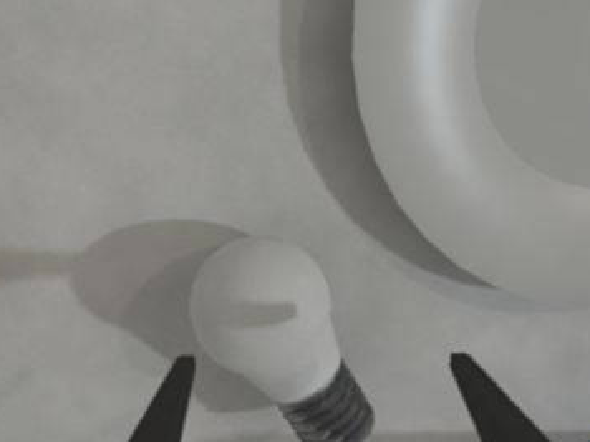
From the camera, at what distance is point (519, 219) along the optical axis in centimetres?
17.9

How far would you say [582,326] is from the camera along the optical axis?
0.670ft

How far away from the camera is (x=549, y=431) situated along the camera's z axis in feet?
0.715

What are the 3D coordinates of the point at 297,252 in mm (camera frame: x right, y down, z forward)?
(1, 9, 166)

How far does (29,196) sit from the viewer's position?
181mm

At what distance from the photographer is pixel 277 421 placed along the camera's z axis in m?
0.211

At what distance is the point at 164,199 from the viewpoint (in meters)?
0.183

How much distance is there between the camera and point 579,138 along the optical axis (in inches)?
7.03

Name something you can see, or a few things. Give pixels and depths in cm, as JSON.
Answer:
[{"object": "bulb", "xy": [282, 340], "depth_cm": 15.5}]

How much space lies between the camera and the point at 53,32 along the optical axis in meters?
0.166
